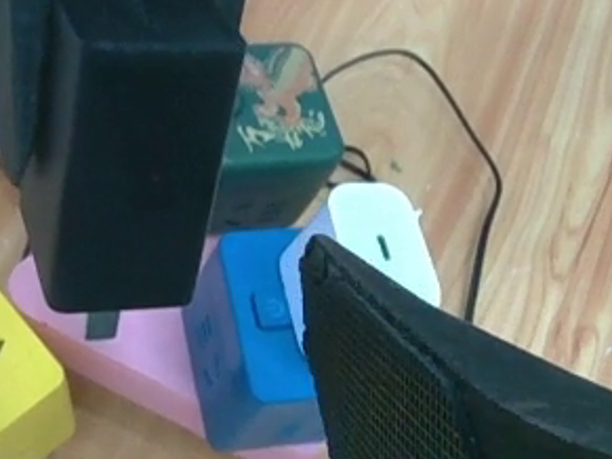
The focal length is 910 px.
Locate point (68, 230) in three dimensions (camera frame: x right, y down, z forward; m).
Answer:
(-0.036, 0.000, 0.136)

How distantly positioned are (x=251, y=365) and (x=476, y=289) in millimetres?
156

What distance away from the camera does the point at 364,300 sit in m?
0.117

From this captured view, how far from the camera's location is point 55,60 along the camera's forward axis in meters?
0.131

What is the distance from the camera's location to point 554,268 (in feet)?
1.418

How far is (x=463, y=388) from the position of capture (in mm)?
91

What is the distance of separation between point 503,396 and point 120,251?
0.234 feet

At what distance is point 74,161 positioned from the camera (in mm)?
130

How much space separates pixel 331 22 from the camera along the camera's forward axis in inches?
18.78

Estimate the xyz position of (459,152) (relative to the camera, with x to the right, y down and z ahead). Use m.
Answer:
(0.069, -0.037, 0.452)

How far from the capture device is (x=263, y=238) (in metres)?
0.313

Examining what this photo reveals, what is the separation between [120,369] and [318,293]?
221mm

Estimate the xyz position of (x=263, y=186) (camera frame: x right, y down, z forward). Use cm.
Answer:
(-1.7, -1.6, 34.2)

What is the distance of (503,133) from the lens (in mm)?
460

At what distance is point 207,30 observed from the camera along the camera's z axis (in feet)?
0.428

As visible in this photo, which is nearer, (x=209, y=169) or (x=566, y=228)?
(x=209, y=169)

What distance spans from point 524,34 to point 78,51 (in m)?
0.400

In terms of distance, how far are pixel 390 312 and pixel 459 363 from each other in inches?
0.62

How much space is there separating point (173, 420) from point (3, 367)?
0.089 meters
